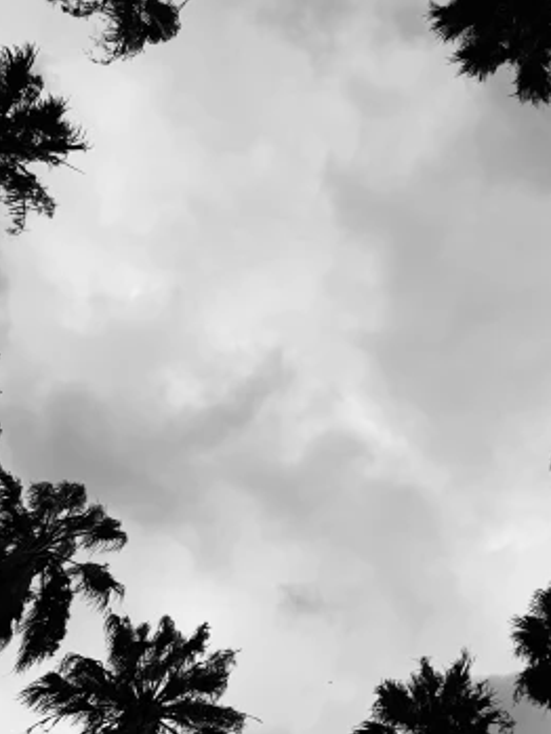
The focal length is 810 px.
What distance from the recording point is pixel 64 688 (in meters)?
18.7

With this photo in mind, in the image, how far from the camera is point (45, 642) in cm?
1870

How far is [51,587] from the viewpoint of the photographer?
19.0 m

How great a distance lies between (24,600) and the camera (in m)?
18.3

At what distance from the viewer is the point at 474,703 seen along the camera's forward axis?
20980 mm

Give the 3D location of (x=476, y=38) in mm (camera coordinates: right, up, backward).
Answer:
(4231, 6874, -16955)

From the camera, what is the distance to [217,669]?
19.9 meters

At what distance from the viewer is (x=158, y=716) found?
62.6 feet

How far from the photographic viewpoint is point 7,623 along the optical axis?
17.3 meters

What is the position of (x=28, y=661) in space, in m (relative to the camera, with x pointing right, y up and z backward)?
(-5.53, -6.64, -18.43)

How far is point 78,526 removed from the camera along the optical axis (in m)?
19.5
